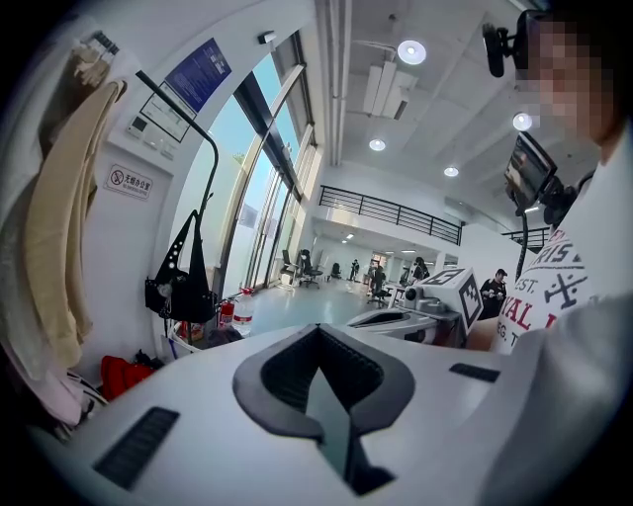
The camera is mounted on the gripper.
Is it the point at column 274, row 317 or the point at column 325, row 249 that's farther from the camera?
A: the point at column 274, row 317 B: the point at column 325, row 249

B

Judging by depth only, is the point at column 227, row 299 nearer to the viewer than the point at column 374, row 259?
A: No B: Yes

B

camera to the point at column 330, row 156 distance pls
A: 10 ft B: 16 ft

B

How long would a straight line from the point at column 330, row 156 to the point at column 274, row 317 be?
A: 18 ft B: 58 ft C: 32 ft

A

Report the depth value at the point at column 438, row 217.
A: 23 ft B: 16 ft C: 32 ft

B

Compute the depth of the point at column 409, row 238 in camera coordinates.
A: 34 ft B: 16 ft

B

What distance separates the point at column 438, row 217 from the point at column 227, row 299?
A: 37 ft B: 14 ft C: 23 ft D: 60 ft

C

